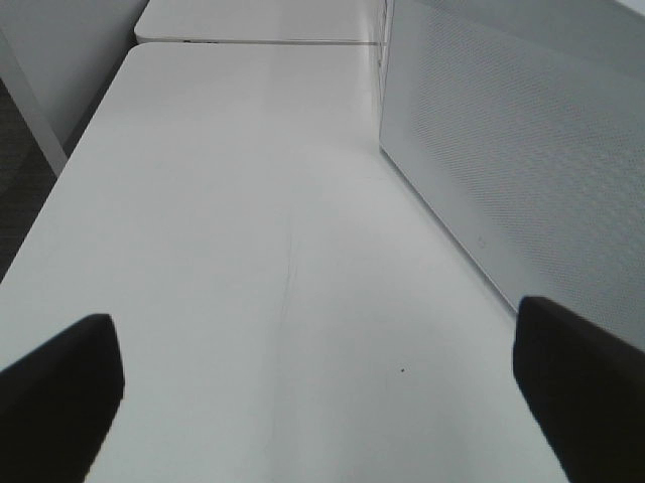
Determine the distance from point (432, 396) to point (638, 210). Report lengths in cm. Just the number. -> 19.1
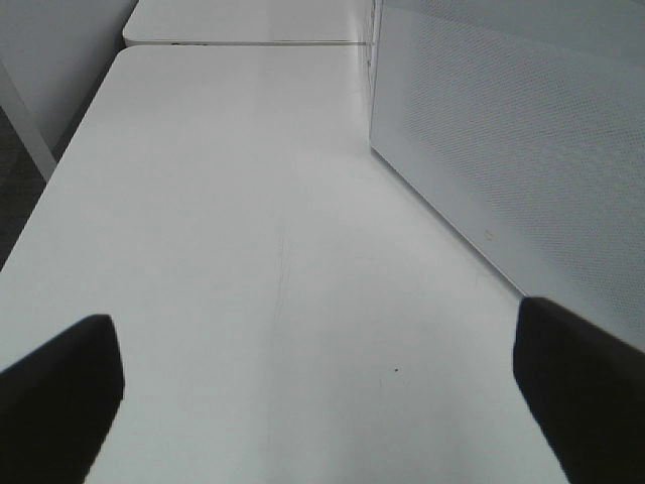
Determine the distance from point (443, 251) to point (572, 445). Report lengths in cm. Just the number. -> 37.4
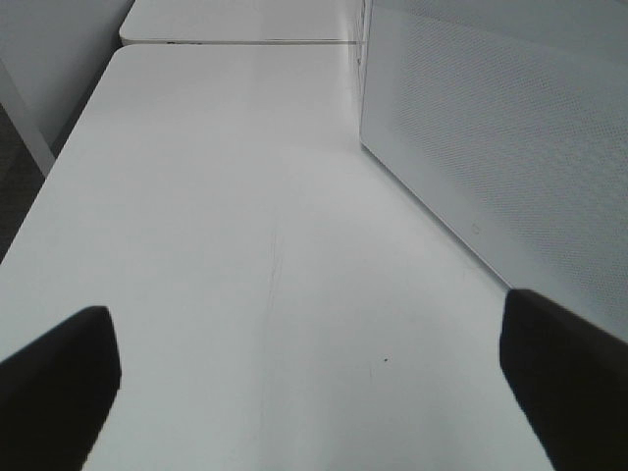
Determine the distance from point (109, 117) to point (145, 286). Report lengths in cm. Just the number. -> 26.9
